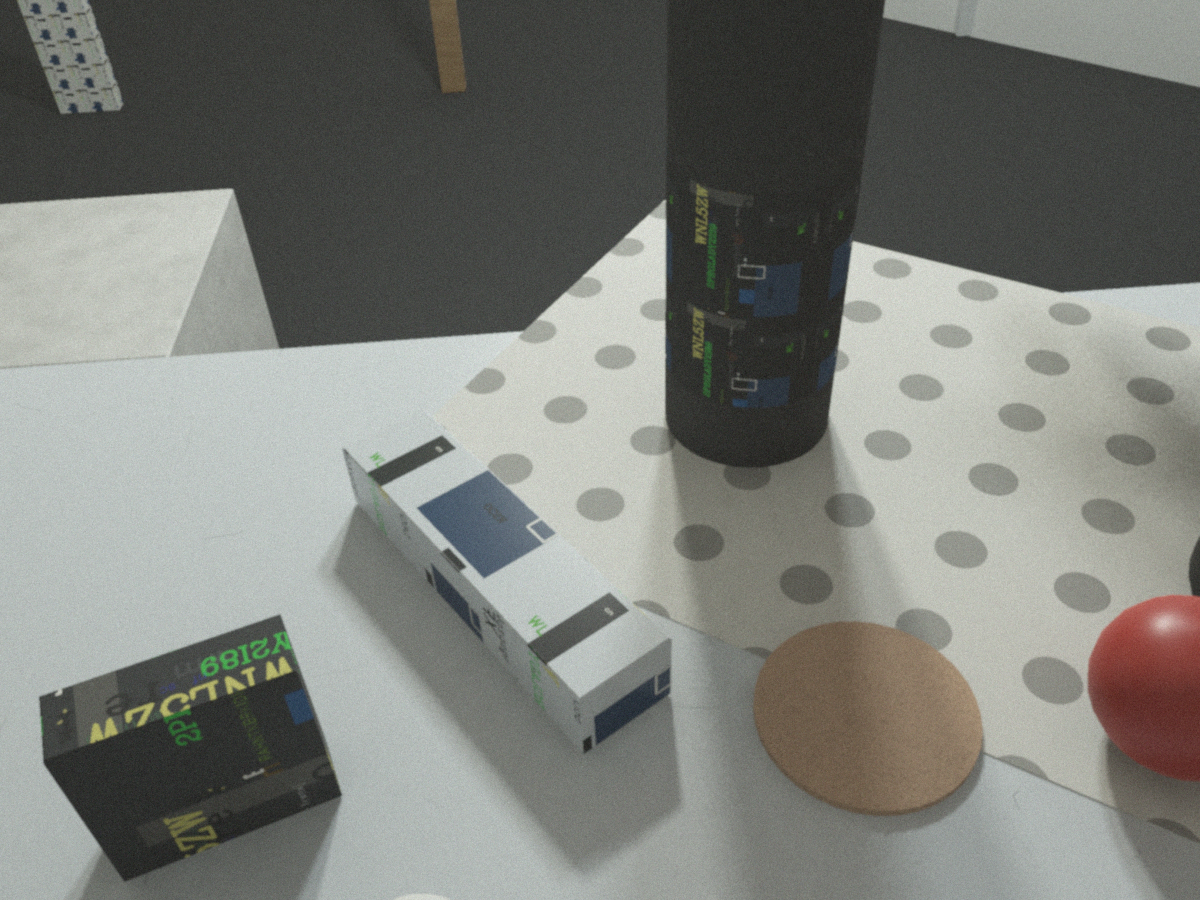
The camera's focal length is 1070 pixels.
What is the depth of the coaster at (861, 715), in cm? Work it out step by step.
True size: about 8.9 cm
Edge pixels: (757, 681), (977, 755)
Apparent size = sqrt((977 - 757)^2 + (755 - 681)^2) = 232 px
Depth = focal length * true size / apparent size = 1070 * 8.9 / 232 = 41.0 cm
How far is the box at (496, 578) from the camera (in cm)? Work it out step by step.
True size: about 5.6 cm
Edge pixels: (458, 613), (552, 528)
Apparent size = sqrt((552 - 458)^2 + (613 - 528)^2) = 127 px
Depth = focal length * true size / apparent size = 1070 * 5.6 / 127 = 47.2 cm
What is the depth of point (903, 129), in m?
2.822
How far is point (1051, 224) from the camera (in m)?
2.437
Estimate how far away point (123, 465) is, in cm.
57.2
